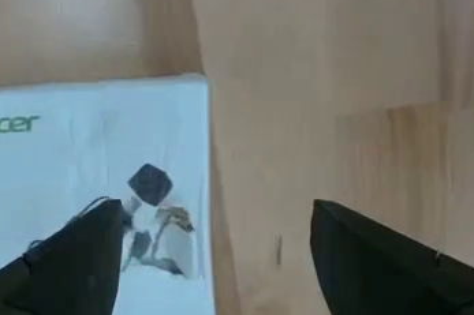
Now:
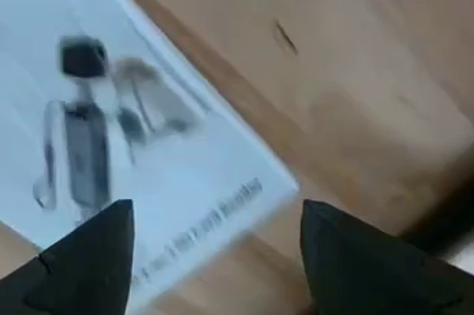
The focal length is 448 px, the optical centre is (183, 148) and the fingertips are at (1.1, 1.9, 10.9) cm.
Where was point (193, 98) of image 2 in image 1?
[197, 258]
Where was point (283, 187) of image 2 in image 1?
out of view
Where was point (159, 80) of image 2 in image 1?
[189, 235]
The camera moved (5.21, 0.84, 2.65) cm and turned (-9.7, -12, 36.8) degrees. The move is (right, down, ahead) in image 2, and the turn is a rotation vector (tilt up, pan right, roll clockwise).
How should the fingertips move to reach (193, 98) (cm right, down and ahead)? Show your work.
In image 1: (197, 258)
Lens distortion: small
Corrected for the turn = (197, 258) rotated by (9.7, 12, -36.8) degrees = (327, 127)
Disparity in x = 327 - 193 = 134 px
Pixels from centre = 327 - 183 = 144 px
Depth = (focal length · move right - pixels from centre · move ahead) / disparity = (448 · 5.21 - 144 · 2.65) / 134 = (2334.08 - 381.6) / 134 = 1952.48 / 134 = 14.6 cm
Right of the camera = (x - centre x) · depth / focal length = (193 - 183) · 14.6 / 448 = 0.3 cm
Down from the camera = (y - centre y) · depth / focal length = (98 - 148) · 14.6 / 448 = -1.6 cm
From the fingertips = (right, down, depth) - fingertips = (0.3, -1.6, 14.6) - (1.1, 1.9, 10.9) = (-0.8, -3.5, 3.7) cm
Between the fingers? no
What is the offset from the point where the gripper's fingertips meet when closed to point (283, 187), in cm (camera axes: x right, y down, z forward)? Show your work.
In image 1: out of view, so can't triangulate
Depth by eye ≈ 16.4 cm
Right of the camera = (x - centre x) · depth / focal length = (283 - 183) · 16.4 / 448 = 3.7 cm
Down from the camera = (y - centre y) · depth / focal length = (187 - 148) · 16.4 / 448 = 1.4 cm
From the fingertips = (right, down, depth) - fingertips = (3.7, 1.4, 16.4) - (1.1, 1.9, 10.9) = (2.6, -0.5, 5.5) cm
Between the fingers? no
